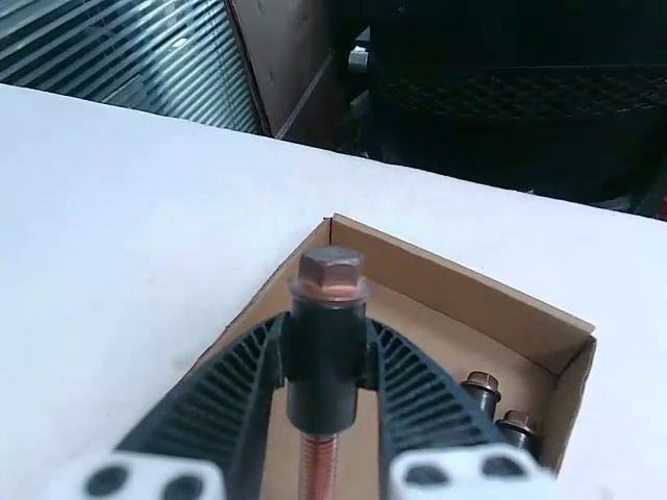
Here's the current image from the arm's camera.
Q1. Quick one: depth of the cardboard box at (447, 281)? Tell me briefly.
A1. 28.5 centimeters from the camera.

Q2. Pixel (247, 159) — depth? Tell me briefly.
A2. Estimated at 41.7 centimeters.

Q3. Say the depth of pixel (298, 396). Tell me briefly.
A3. 12.7 centimeters.

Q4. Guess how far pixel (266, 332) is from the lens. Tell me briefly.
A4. Looks like 12.1 centimeters.

